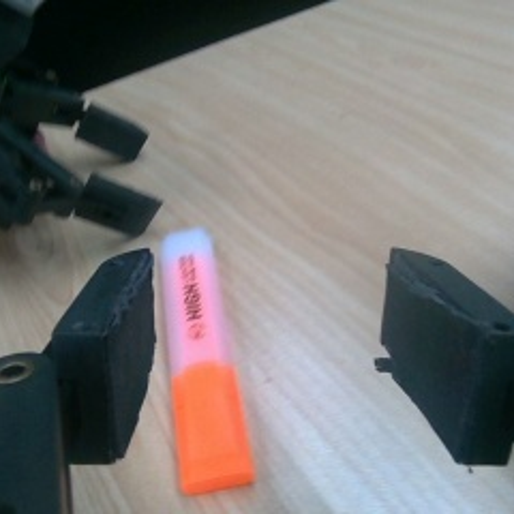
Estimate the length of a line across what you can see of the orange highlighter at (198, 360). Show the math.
Actual size ≈ 2.4 cm
Edge pixels: (169, 364), (231, 357)
Size in the image = sqrt((231 - 169)^2 + (364 - 357)^2) = 62 px
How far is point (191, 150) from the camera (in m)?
0.307
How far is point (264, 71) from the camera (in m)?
0.378
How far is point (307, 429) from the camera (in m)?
0.165
